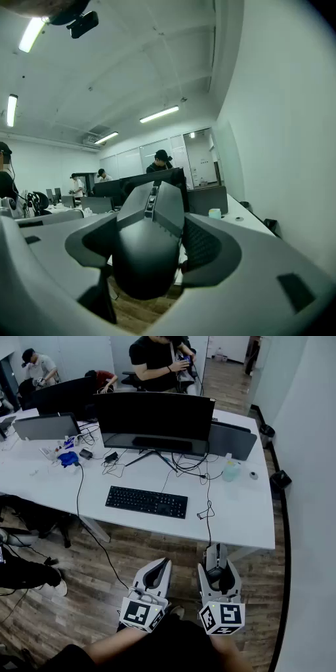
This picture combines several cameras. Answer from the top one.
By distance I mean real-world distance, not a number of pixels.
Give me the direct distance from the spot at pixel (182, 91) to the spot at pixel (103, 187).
Approx. 3.36 m

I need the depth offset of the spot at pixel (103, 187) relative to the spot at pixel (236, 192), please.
Approx. -1.09 m

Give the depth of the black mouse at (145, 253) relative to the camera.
Approx. 0.06 m

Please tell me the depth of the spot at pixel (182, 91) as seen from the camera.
Approx. 2.66 m

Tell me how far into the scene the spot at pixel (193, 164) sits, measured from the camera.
Approx. 3.42 m

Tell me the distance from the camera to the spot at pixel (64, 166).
Approx. 2.54 m

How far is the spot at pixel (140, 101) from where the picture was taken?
Approx. 2.68 m

